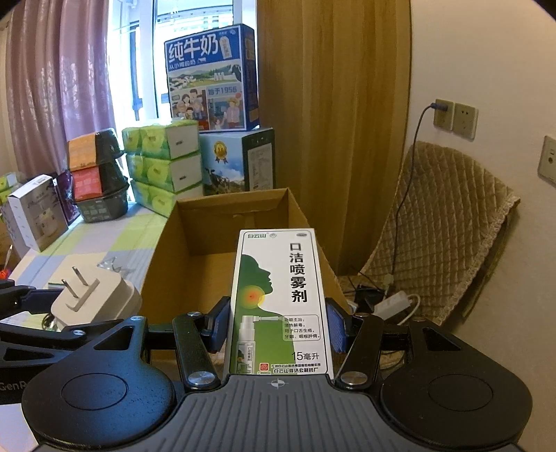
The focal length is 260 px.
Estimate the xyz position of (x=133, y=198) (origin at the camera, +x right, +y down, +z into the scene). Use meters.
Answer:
(-0.461, -0.137, 0.742)

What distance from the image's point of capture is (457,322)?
60.1cm

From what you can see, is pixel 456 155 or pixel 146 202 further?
pixel 146 202

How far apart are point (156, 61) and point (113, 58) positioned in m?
0.311

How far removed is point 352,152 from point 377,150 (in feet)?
0.323

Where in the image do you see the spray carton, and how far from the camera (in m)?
(281, 303), 0.134 m

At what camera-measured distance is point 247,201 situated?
1.542 feet

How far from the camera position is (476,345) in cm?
52.1

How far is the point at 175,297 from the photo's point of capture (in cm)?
37.1

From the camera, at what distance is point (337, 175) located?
0.827 meters

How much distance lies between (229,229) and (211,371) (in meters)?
0.447

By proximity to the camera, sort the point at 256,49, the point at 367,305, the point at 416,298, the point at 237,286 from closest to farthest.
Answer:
the point at 237,286 → the point at 256,49 → the point at 416,298 → the point at 367,305

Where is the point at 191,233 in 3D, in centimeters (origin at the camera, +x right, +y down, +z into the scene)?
(-16.5, -1.4, 48.9)

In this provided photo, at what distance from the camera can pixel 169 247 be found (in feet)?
1.264

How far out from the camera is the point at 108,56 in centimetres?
101.4

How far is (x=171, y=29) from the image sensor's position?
5.319ft

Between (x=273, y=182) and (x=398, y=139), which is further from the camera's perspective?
(x=398, y=139)

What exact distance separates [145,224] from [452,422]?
724mm
